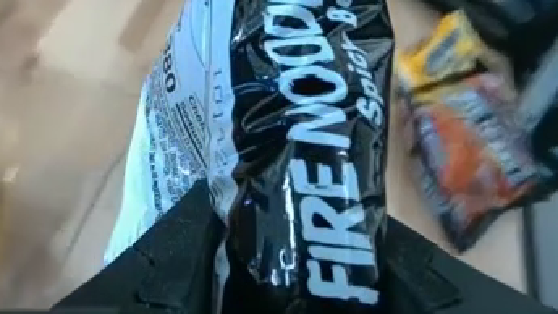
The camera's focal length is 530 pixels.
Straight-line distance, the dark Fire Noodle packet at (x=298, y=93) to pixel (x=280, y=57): 6mm.
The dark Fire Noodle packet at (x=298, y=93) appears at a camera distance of 77mm.
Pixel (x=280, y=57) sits 79mm from the camera.
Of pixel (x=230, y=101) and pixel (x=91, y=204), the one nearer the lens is pixel (x=230, y=101).
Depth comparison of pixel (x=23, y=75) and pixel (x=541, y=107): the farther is pixel (x=541, y=107).
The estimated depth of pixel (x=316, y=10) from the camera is 81mm.
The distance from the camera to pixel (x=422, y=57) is 518mm.
